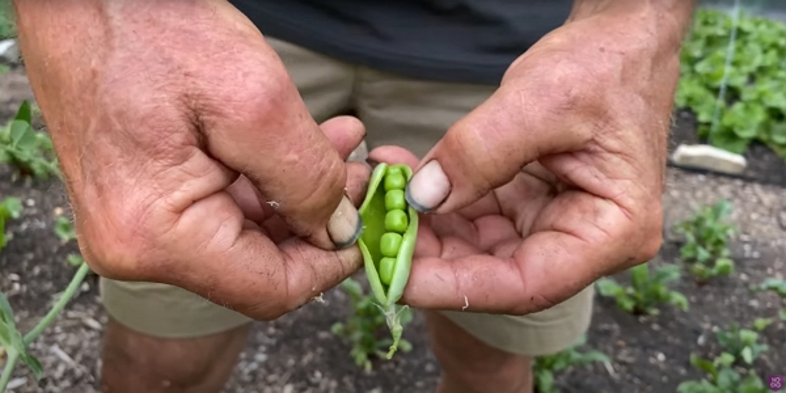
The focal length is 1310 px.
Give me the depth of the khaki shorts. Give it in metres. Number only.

1.198

